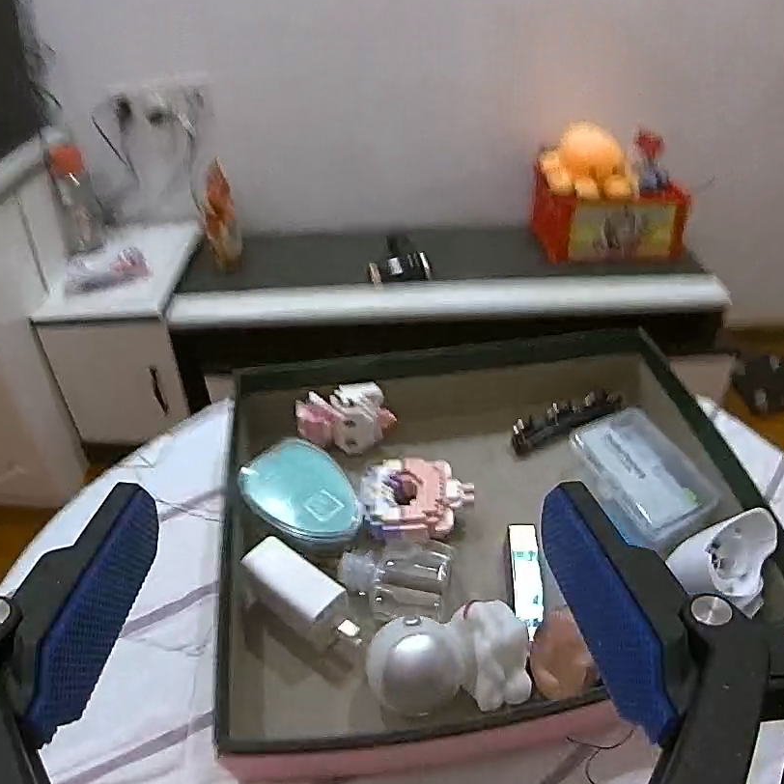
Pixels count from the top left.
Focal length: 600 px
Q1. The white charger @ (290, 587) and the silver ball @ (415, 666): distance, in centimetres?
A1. About 7.1 centimetres

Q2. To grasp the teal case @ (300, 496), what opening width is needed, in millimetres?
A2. About 52 millimetres

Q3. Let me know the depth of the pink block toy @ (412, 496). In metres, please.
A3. About 0.322 metres

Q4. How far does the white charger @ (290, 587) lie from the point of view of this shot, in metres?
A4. About 0.258 metres

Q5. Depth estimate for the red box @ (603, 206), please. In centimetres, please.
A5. About 115.3 centimetres

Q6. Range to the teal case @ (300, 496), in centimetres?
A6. About 31.1 centimetres

